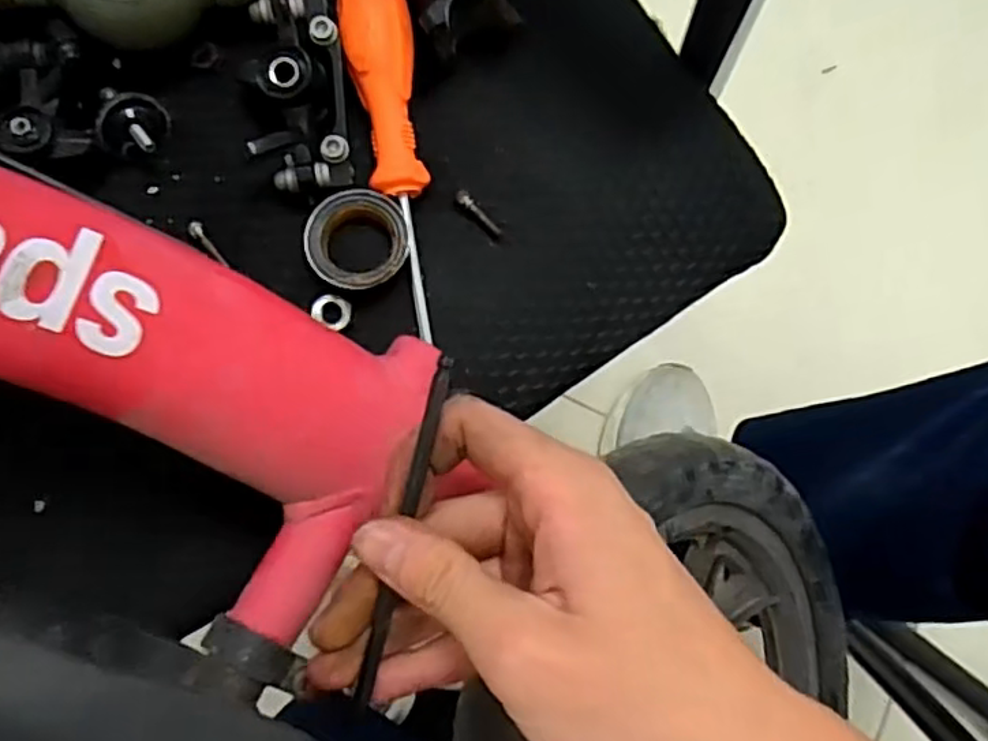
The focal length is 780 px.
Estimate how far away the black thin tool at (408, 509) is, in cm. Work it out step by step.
Edge pixels: (446, 357), (361, 712)
True span across the line of sight ≈ 11.2 cm
Span in pixels = √((446 − 361)² + (712 − 357)²) = 365 px
Distance from the camera = focal length × true span / span in pixels = 780 × 11.2 / 365 = 23.9 cm
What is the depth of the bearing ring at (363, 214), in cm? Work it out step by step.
Edge pixels: (302, 240), (407, 240)
True span across the line of sight ≈ 4.5 cm
Span in pixels = 407 − 302 = 105 px
Distance from the camera = focal length × true span / span in pixels = 780 × 4.5 / 105 = 33.4 cm
